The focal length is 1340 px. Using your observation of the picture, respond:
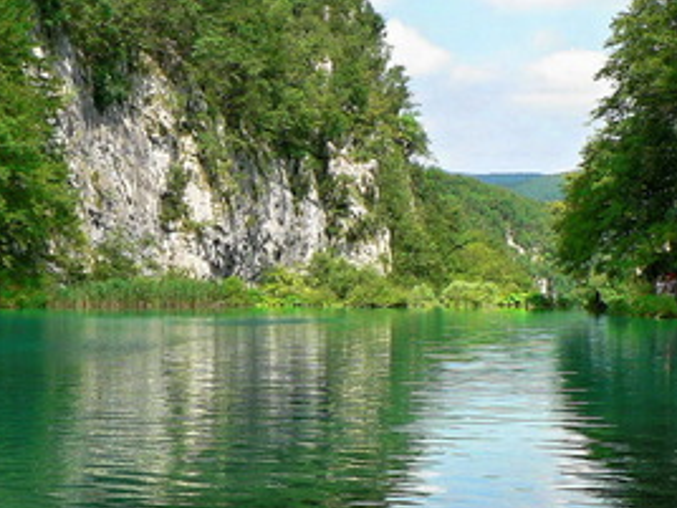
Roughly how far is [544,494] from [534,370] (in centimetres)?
1759

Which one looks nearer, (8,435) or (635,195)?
(8,435)

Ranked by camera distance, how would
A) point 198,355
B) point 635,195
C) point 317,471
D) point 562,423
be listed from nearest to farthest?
point 317,471 → point 562,423 → point 198,355 → point 635,195

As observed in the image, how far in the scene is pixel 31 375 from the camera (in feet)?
84.5

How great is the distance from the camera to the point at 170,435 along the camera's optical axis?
16.8m

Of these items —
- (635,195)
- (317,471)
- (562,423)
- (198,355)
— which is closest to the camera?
(317,471)

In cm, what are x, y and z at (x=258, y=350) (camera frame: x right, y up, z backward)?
(-222, -268, -3724)

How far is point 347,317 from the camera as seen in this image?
258 ft

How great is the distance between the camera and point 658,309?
66.5 m

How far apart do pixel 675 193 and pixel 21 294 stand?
36.6 meters

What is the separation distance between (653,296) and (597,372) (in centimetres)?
4021

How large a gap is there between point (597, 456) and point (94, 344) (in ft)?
77.9

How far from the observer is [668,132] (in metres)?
70.9

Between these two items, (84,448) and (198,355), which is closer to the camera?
(84,448)

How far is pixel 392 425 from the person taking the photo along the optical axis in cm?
1843

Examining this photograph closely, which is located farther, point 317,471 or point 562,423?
point 562,423

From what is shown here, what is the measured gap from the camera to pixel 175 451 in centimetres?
1536

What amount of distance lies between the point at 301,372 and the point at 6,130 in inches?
1975

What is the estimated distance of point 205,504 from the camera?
39.1ft

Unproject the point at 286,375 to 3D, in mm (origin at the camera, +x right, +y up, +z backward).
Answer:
(-1072, -2503, -27584)

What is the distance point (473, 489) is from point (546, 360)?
21422mm

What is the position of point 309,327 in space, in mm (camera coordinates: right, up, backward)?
(-1266, -3154, -57567)

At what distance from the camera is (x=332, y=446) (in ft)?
52.7
